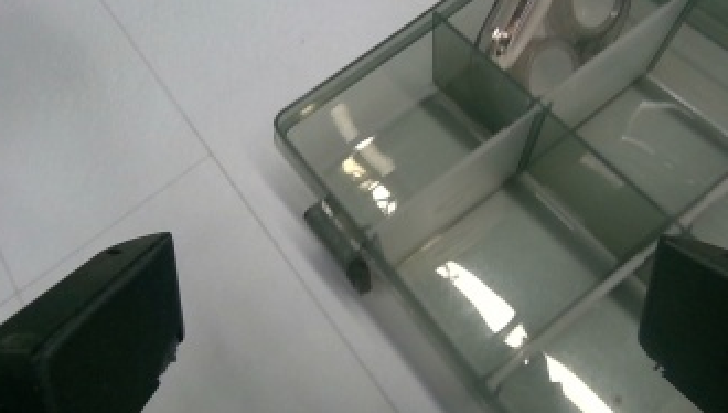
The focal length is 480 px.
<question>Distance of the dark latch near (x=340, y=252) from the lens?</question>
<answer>about 0.143 m</answer>
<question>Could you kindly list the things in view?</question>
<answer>In view are a clear divided plastic box, some small items inside it, a white lined surface and two black gripper fingers.</answer>
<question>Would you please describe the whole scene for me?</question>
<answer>A see-through, greyish plastic organiser with dividers sits on a white surface marked with thin lines. Most of the compartments in view look empty, while one near the top holds a few small items, including something shiny and metallic. Two black gripper fingers come in from the left and right edges.</answer>
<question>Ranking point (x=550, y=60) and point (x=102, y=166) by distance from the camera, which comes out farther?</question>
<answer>point (x=102, y=166)</answer>
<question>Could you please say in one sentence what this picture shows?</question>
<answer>The picture shows a clear, grey-tinted plastic box with compartments on a white surface, with two black gripper fingers reaching in from the sides.</answer>
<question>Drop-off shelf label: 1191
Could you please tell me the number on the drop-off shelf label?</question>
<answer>The drop-off shelf label is 1191.</answer>
